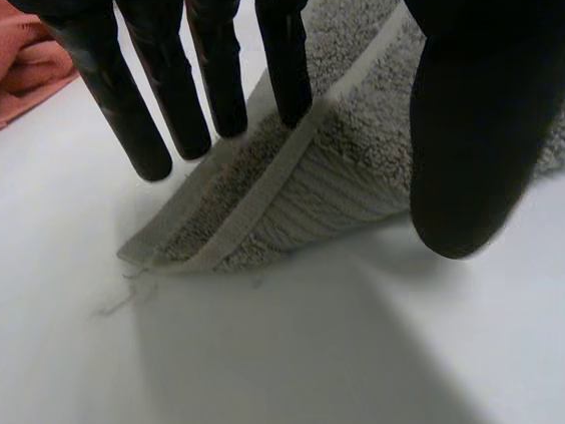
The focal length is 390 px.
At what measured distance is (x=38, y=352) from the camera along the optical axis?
0.499 feet

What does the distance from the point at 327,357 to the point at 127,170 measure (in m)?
0.154

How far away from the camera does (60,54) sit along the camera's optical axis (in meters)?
0.330

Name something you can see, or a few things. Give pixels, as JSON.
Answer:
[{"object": "towel", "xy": [321, 171]}]

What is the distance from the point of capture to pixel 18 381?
0.146 metres

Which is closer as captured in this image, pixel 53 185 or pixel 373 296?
pixel 373 296

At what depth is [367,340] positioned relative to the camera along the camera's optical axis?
130mm

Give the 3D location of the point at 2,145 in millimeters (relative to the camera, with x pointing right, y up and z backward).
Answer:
(-199, 47, -277)

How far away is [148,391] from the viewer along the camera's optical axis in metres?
0.134

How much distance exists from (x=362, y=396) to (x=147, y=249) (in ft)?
0.343

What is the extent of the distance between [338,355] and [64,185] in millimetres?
181

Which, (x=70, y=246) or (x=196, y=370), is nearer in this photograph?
(x=196, y=370)

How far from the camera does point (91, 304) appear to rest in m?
0.162

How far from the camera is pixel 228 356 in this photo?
0.445 feet

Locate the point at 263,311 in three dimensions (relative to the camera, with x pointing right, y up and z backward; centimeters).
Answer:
(-0.7, -3.6, -14.3)

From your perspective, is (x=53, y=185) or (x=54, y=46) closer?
(x=53, y=185)

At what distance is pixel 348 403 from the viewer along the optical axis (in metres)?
0.119

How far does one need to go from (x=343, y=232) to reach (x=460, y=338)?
55 millimetres
